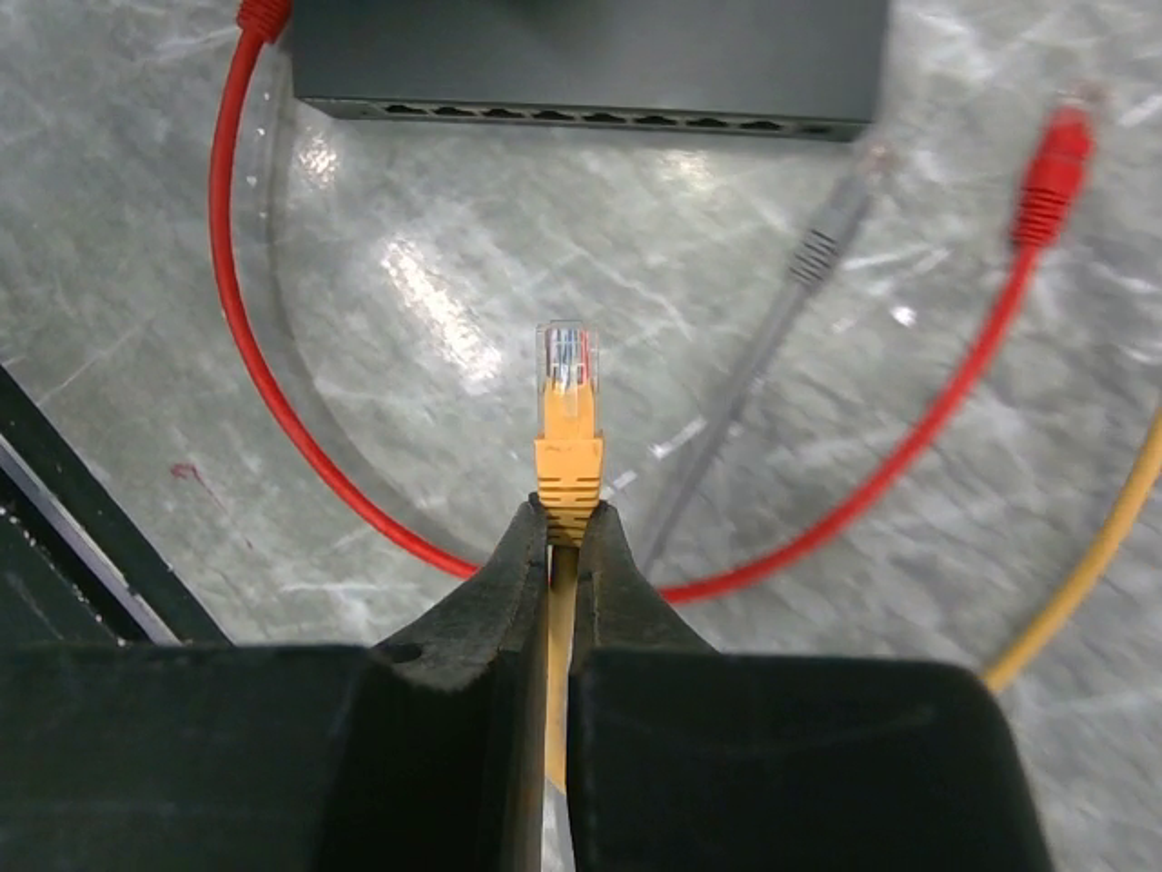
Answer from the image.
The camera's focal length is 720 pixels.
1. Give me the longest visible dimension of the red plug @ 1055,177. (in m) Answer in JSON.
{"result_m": 0.046}
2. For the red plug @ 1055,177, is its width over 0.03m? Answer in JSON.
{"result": false}
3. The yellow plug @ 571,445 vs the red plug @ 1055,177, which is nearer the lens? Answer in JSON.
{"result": "yellow plug"}
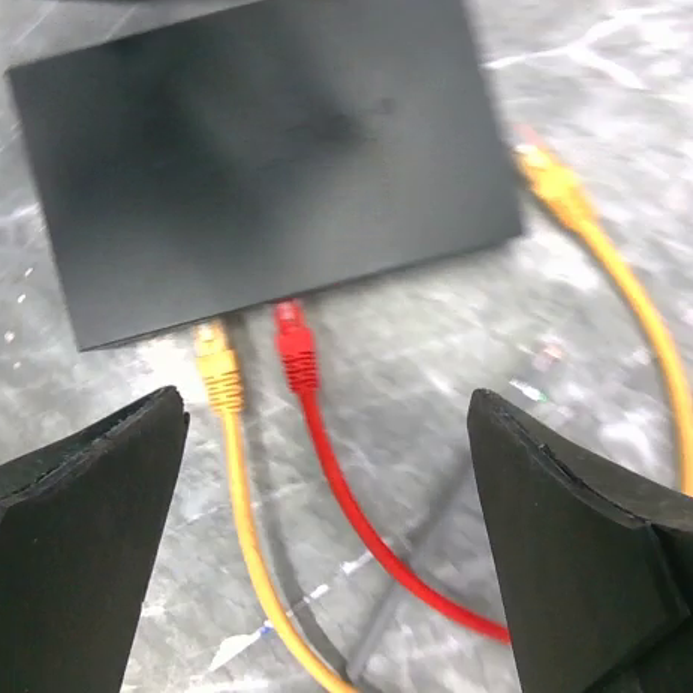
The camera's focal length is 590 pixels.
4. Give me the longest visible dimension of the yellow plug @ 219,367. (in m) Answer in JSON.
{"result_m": 0.033}
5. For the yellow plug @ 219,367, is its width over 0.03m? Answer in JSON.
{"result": false}
